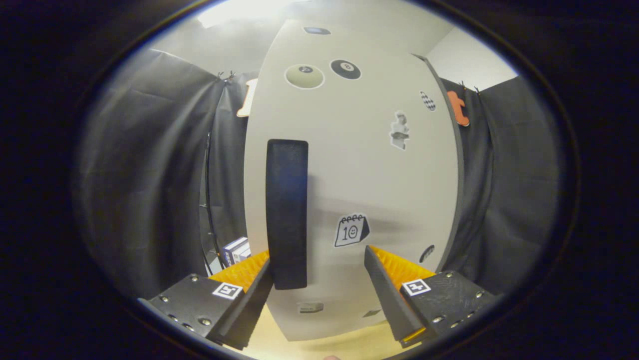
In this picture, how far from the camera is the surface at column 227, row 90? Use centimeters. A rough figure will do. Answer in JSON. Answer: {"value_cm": 73}
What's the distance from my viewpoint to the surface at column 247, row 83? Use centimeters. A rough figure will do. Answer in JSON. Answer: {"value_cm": 71}
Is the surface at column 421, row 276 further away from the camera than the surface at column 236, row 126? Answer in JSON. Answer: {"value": false}
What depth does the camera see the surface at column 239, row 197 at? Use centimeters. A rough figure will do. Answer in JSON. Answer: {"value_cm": 76}
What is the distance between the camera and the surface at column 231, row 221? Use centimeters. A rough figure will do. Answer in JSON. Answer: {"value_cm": 76}
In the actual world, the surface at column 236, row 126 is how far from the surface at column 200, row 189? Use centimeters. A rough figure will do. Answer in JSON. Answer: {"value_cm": 45}
